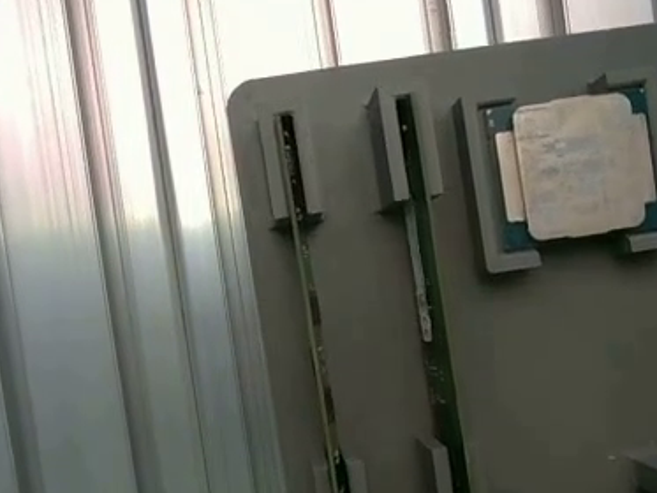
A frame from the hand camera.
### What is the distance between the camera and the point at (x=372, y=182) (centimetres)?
roughly 23.2 cm

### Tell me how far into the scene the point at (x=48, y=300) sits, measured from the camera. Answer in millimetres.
roughly 229 mm

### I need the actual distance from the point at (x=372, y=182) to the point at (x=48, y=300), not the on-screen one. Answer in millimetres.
roughly 115 mm

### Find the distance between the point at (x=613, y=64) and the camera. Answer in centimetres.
roughly 24.3 cm

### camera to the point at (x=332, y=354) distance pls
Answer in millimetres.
roughly 225 mm

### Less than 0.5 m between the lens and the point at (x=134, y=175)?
yes

